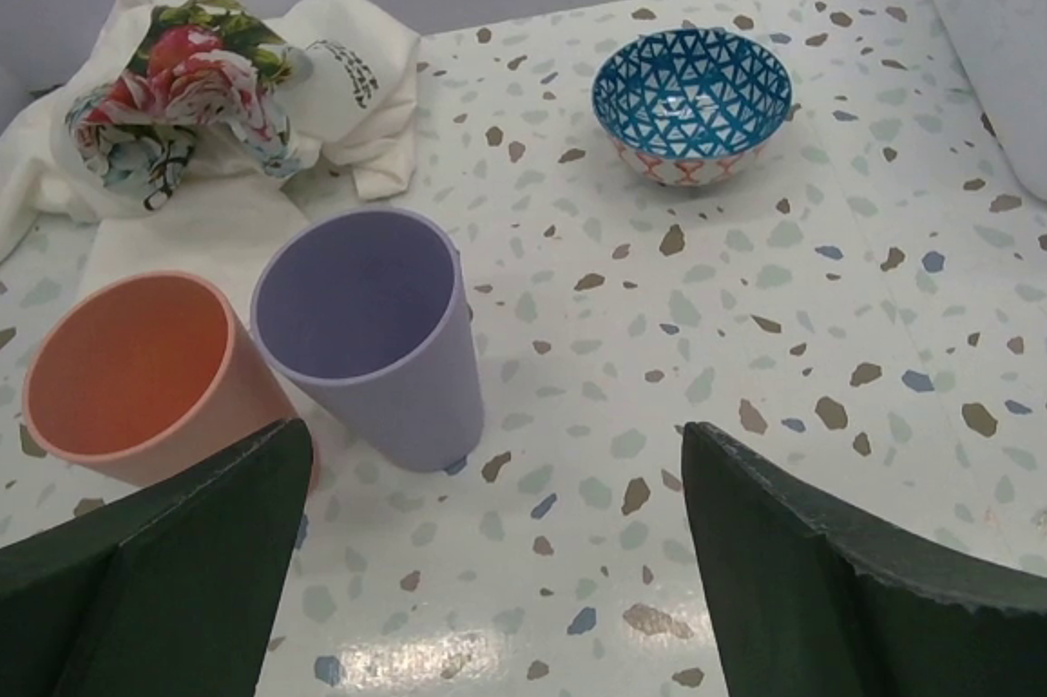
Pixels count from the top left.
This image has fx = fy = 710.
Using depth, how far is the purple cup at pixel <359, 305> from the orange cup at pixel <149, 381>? approx. 4.1 inches
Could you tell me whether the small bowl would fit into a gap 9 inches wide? yep
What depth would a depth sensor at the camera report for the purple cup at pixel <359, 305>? approx. 13.4 inches
